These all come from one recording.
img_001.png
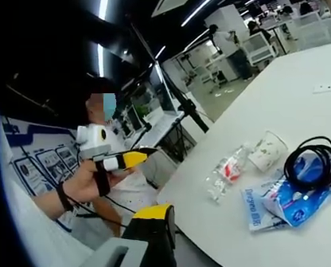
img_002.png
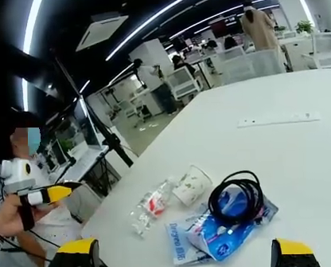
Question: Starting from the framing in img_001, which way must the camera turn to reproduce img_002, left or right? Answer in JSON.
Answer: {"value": "right"}

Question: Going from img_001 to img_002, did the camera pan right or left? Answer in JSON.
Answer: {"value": "right"}

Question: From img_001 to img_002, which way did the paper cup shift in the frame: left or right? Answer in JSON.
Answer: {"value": "left"}

